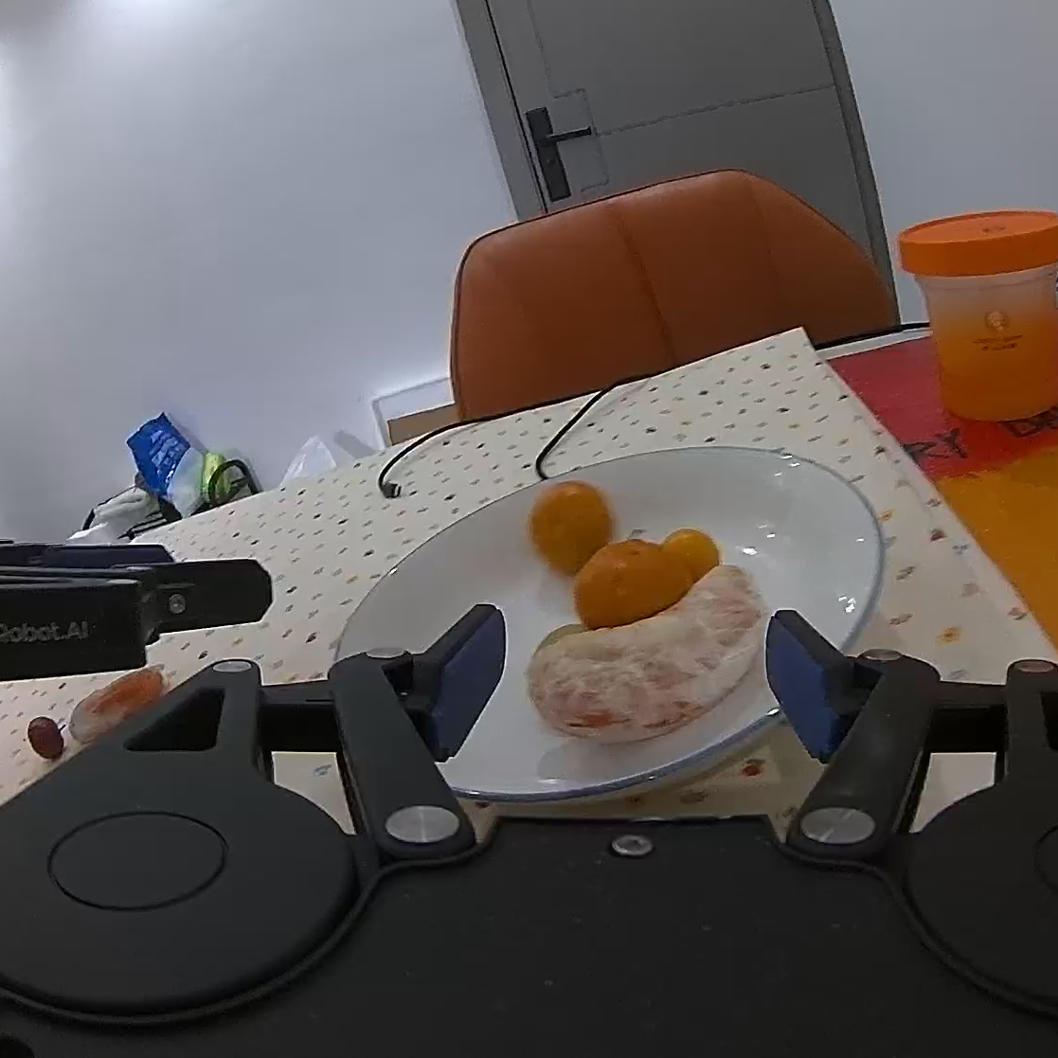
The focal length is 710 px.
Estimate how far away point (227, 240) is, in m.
1.647
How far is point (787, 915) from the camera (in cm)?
4.6
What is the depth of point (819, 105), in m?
1.565
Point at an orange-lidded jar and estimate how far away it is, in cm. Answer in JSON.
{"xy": [988, 269], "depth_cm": 32.0}
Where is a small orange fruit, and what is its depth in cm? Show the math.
Position in the image: (572, 521)
Edges: (538, 553), (600, 494)
Span in pixels = sqrt((600 - 538)^2 + (553 - 494)^2) = 86 px
True span ≈ 3.8 cm
Depth = focal length * true span / span in pixels = 710 * 3.8 / 86 = 31.4 cm
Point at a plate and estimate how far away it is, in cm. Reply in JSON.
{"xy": [782, 516], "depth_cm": 28.3}
